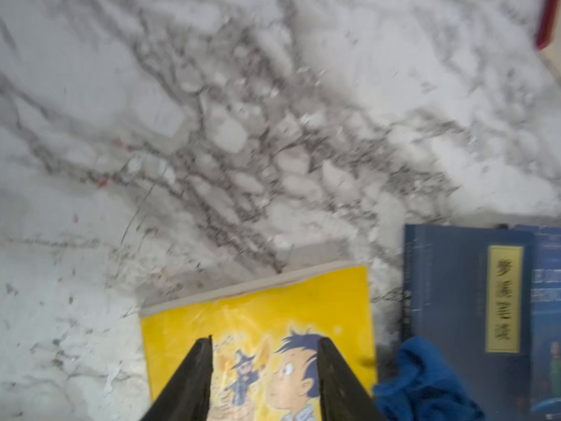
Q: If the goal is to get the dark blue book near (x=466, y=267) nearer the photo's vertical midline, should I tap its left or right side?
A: Right
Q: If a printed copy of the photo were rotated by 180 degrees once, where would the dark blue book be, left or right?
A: Left
